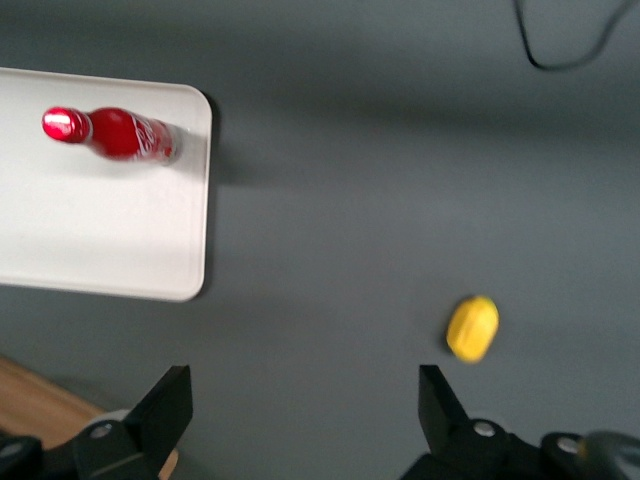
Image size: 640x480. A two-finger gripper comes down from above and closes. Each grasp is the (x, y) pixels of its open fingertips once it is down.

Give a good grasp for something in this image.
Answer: [[437, 318], [495, 339]]

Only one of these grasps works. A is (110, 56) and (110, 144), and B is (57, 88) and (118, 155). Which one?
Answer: B

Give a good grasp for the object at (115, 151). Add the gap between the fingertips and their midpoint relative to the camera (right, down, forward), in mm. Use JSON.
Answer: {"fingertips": [[86, 160], [96, 101]], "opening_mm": 50, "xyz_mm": [-197, -92, 322]}

